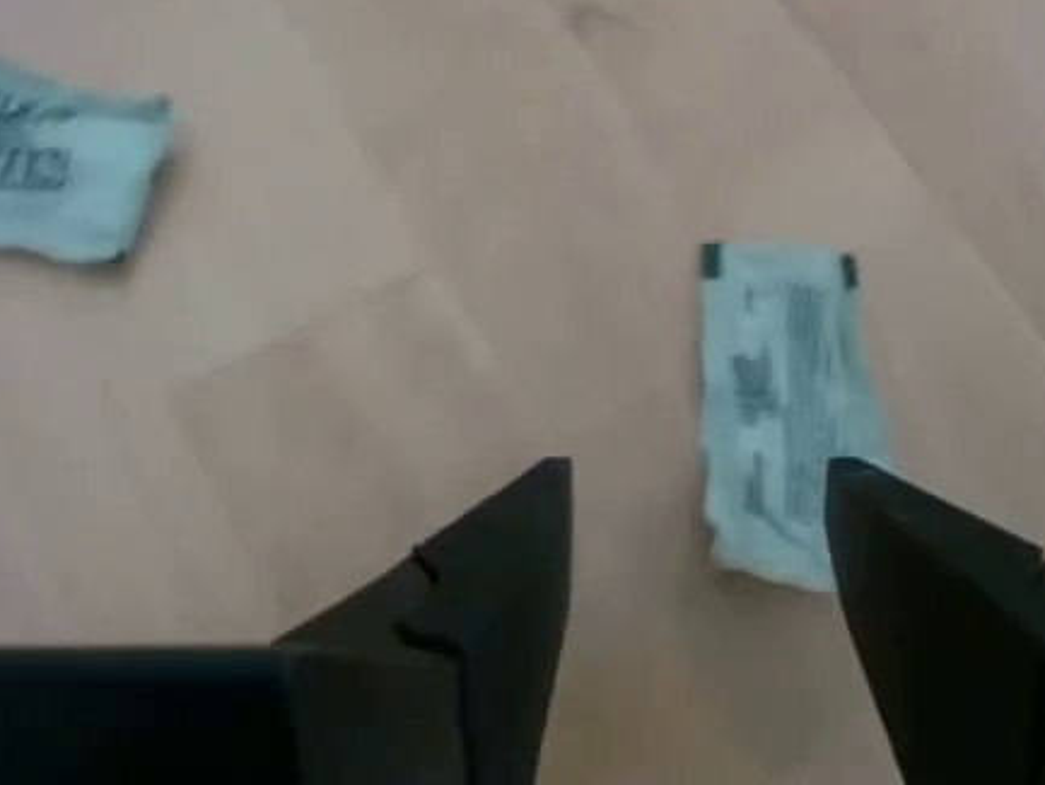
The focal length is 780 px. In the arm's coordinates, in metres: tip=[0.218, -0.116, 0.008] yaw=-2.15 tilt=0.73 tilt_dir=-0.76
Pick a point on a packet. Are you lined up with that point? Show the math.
Packet: pixel (785, 409)
Spot straight below the gripper: (666, 513)
Error right in the image ≈ 0.022 m
Error up in the image ≈ 0.018 m
Image right, in the arm's axes = (cos(yaw), sin(yaw)) = (cos(-2.15), sin(-2.15)) = (-0.547, -0.837)
Image up, in the arm's axes = (-sin(yaw), cos(yaw)) = (0.837, -0.547)
Move = error right · image right + error up · image up = 0.022 · (-0.547, -0.837) + 0.018 · (0.837, -0.547) = (0.003, -0.028) m
New position = tip + move = (0.218, -0.116) + (0.003, -0.028) = (0.221, -0.144) m
Distance to move = √(0.003² + (-0.028)²) = 0.028 m
Lined up (within 0.02 m)? 0.028 ≥ 0.02, so no
